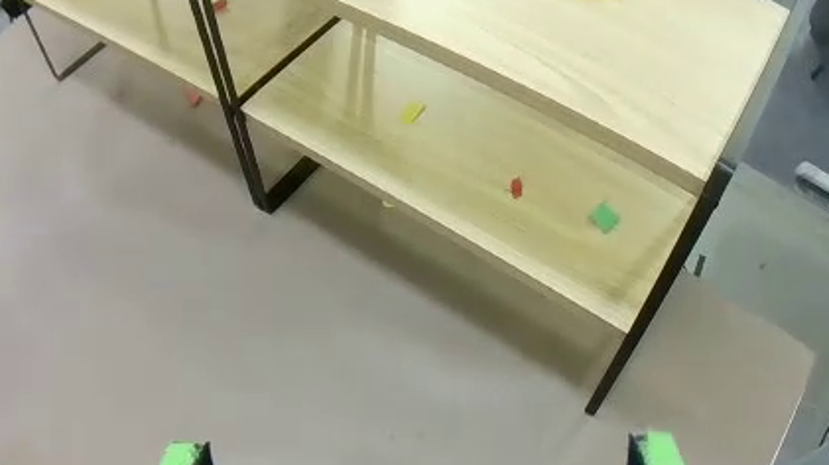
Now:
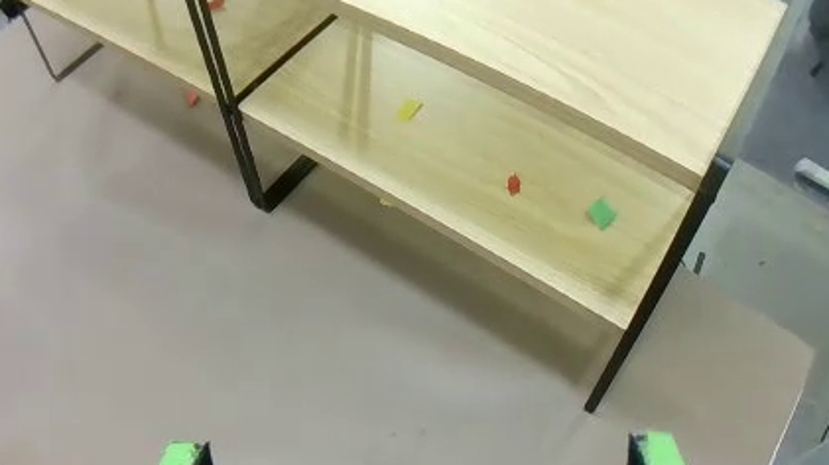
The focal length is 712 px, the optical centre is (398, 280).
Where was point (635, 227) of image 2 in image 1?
[637, 231]
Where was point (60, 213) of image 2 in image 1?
[61, 213]
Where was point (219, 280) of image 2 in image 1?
[221, 281]
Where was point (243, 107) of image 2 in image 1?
[246, 108]
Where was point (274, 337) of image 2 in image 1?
[276, 338]
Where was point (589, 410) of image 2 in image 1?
[590, 412]
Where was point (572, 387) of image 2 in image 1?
[573, 389]
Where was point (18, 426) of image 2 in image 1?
[19, 425]
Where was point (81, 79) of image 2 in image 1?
[84, 79]
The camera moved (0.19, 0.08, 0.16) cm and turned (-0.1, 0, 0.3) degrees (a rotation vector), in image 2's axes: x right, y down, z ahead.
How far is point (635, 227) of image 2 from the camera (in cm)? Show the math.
Same point in image 1: (637, 231)
Lens distortion: too large to triangulate
Depth ≈ 54.9 cm
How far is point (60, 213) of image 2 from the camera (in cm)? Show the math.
Same point in image 1: (61, 213)
Lens distortion: too large to triangulate
Depth ≈ 77.3 cm
